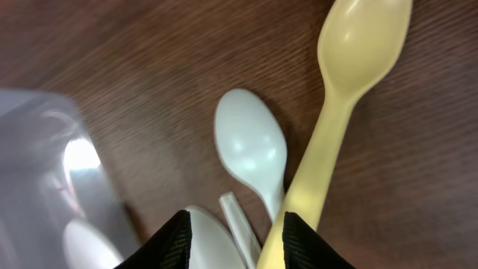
Query: If the yellow spoon at x=366, y=25 tows the white spoon at x=251, y=146 behind it, which way is the pair heading in the image, left or right?
Result: right
Query: Suppose the image were accidentally flipped horizontally. Would the yellow spoon at x=366, y=25 then show up to the left or right of the white spoon at x=251, y=146?
Result: left
